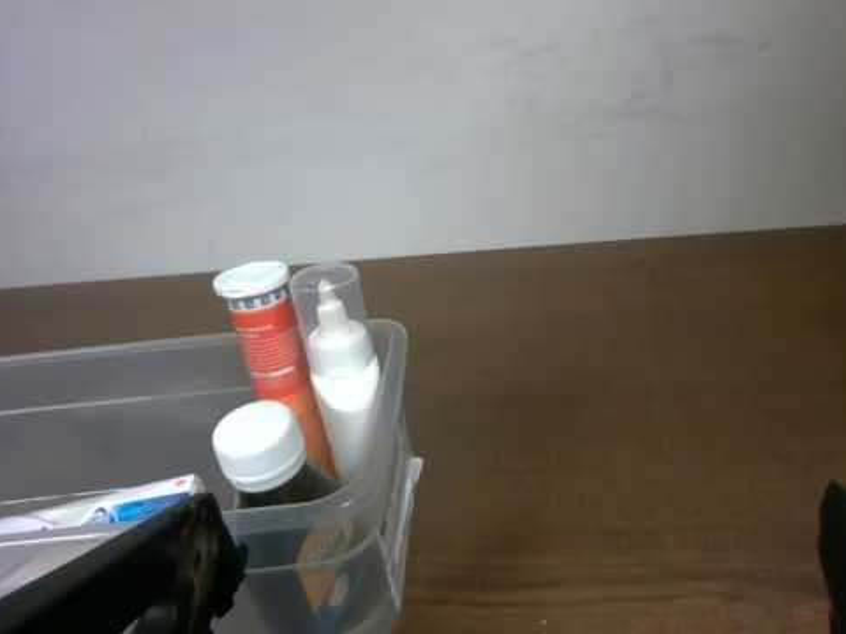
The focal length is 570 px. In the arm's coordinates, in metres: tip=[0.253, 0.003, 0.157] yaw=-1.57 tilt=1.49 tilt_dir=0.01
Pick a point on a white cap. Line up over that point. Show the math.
White cap: pixel (259, 439)
Spot straight below the gripper: below the picture
Offset right in the picture ≈ -0.096 m
Offset up in the picture ≈ 0.097 m
Picture right, in the arm's axes = (cos(yaw), sin(yaw)) = (cos(-1.57), sin(-1.57)) = (0.001, -1.000)
Picture up, in the arm's axes = (-sin(yaw), cos(yaw)) = (1.000, 0.001)
Move = offset right × picture right + offset up × picture up = -0.096 × (0.001, -1.000) + 0.097 × (1.000, 0.001) = (0.097, 0.096) m
New position = tip + move = (0.253, 0.003) + (0.097, 0.096) = (0.350, 0.099) m
Length of the move = √(0.097² + 0.096²) = 0.136 m
Already lined up (within 0.02 m)? 0.136 ≥ 0.02, so no
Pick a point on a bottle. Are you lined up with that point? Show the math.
Bottle: pixel (341, 353)
Spot straight below the gripper: below the picture
Offset right in the picture ≈ -0.077 m
Offset up in the picture ≈ 0.148 m
Picture right, in the arm's axes = (cos(yaw), sin(yaw)) = (cos(-1.57), sin(-1.57)) = (0.001, -1.000)
Picture up, in the arm's axes = (-sin(yaw), cos(yaw)) = (1.000, 0.001)
Move = offset right × picture right + offset up × picture up = -0.077 × (0.001, -1.000) + 0.148 × (1.000, 0.001) = (0.148, 0.077) m
New position = tip + move = (0.253, 0.003) + (0.148, 0.077) = (0.401, 0.080) m
Length of the move = √(0.148² + 0.077²) = 0.167 m
Lined up (within 0.02 m)? 0.167 ≥ 0.02, so no
